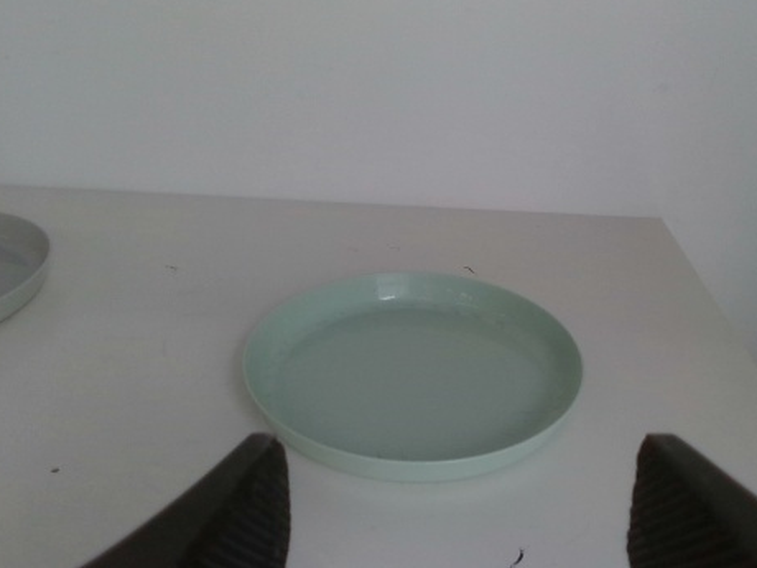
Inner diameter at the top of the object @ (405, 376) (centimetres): 18
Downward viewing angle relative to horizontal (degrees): 28
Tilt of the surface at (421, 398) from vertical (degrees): 89
